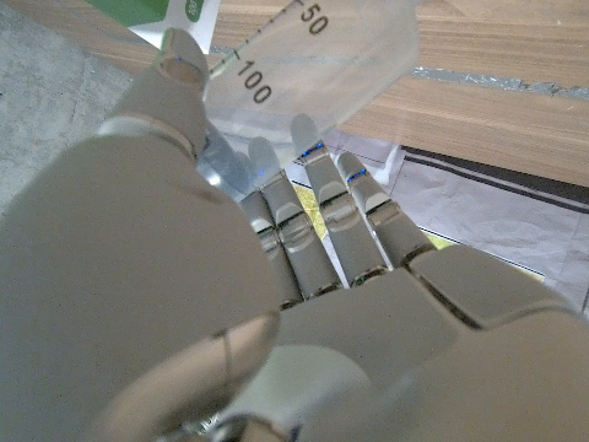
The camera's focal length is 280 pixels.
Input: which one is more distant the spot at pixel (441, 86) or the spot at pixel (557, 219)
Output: the spot at pixel (557, 219)
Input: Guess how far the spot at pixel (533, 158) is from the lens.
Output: approx. 0.368 meters
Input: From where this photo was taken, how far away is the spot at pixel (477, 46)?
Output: approx. 0.212 meters
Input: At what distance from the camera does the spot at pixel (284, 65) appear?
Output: approx. 0.110 meters
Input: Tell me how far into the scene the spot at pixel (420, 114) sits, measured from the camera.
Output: approx. 0.370 meters
